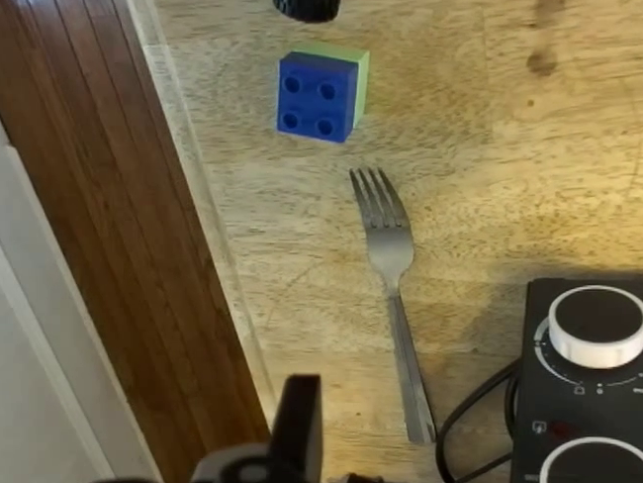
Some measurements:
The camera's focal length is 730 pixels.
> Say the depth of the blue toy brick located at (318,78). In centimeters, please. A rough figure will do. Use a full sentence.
Measured from the camera, the blue toy brick located at (318,78) is 32 centimeters away.
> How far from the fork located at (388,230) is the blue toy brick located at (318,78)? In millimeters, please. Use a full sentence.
distance from the blue toy brick located at (318,78) to the fork located at (388,230) is roughly 106 millimeters
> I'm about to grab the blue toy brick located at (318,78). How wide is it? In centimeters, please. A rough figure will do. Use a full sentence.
Edge to edge, the blue toy brick located at (318,78) spans 4 centimeters.
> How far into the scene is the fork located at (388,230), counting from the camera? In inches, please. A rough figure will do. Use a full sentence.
The distance from the camera to the fork located at (388,230) is 16 inches.
